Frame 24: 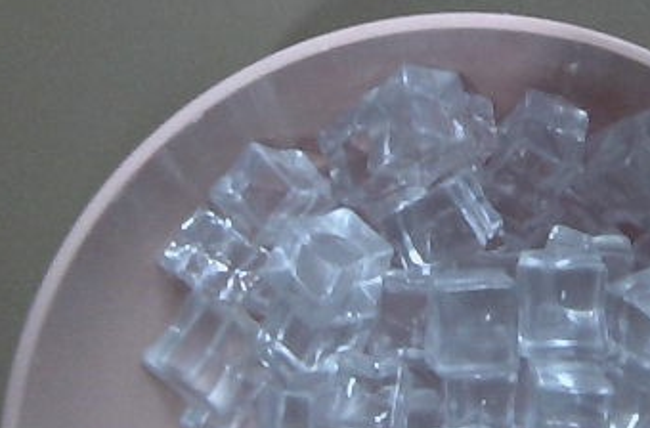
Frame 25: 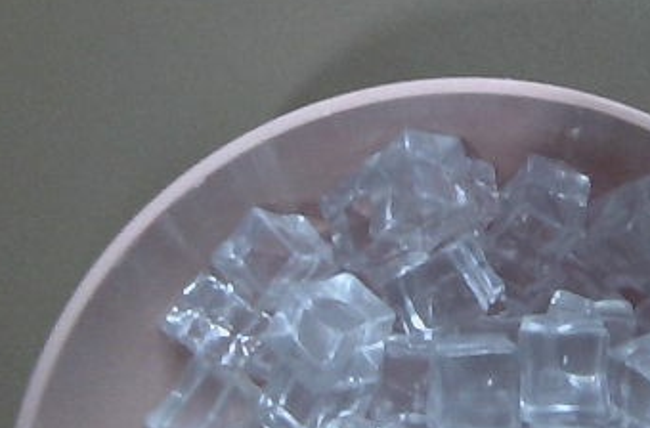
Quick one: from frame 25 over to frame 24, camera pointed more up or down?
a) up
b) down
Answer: b) down
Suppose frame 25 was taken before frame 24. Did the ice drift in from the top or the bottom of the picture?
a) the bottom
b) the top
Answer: a) the bottom
